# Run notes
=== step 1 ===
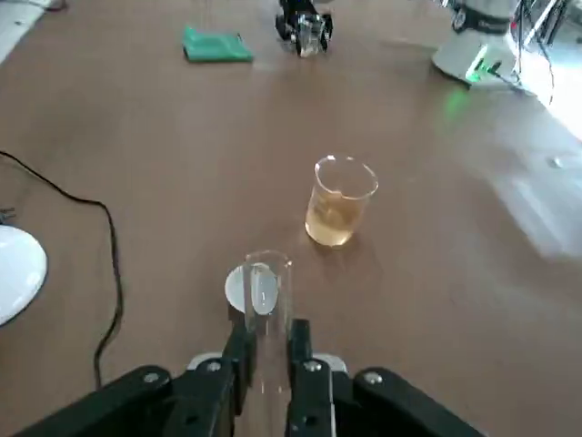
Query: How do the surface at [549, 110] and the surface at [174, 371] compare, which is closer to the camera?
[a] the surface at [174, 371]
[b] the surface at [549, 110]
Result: a
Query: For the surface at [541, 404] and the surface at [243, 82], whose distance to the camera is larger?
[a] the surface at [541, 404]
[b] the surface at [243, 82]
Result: b
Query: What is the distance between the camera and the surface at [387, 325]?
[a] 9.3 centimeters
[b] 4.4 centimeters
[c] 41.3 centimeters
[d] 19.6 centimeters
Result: c
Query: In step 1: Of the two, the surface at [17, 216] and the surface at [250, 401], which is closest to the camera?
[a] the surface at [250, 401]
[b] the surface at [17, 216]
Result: a
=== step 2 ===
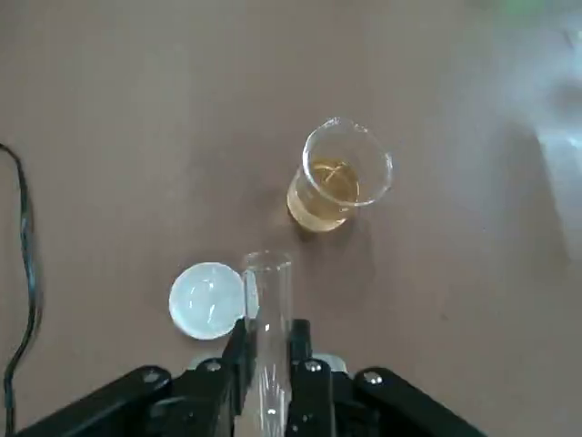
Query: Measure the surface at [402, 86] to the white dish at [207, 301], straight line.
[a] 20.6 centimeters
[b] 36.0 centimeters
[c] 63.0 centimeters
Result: b
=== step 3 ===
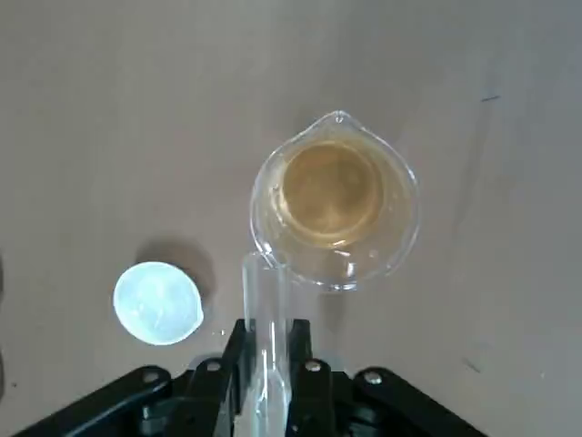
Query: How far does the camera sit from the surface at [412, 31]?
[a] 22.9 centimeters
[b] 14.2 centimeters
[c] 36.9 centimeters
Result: a
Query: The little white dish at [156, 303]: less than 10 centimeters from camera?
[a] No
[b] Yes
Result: a
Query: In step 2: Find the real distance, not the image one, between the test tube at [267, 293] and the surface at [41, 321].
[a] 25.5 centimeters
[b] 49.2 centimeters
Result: a
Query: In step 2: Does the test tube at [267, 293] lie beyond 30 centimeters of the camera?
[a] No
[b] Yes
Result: a
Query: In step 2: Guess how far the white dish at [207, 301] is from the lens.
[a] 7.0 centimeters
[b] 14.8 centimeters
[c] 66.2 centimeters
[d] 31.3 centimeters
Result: d
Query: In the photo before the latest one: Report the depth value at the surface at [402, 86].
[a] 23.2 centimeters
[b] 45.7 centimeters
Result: b
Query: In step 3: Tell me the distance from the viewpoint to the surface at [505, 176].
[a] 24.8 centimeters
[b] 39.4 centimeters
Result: a
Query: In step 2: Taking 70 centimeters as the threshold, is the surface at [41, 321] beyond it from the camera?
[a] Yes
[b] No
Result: b
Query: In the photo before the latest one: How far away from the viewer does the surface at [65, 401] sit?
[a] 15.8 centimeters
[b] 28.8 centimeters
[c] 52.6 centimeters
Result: b
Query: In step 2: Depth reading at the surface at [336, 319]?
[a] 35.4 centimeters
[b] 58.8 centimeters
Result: a
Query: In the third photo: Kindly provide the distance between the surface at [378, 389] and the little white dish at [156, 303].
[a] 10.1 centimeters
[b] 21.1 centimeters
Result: b
